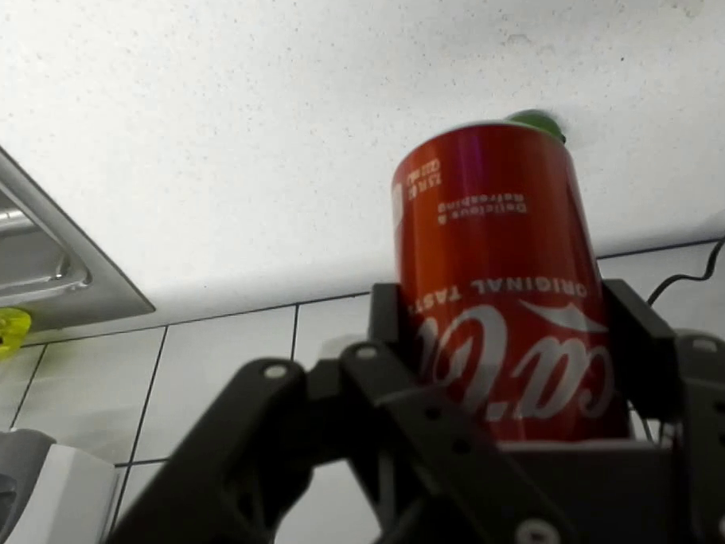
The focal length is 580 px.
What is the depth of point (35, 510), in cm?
59.8
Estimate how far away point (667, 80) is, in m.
0.53
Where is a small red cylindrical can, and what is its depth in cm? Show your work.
Location: (503, 274)
Edge pixels: (404, 308), (598, 271)
Size in pixels = √((598 − 404)² + (308 − 271)²) = 197 px
True size ≈ 5.2 cm
Depth = focal length × true size / size in pixels = 580 × 5.2 / 197 = 15.3 cm
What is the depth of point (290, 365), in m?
0.12
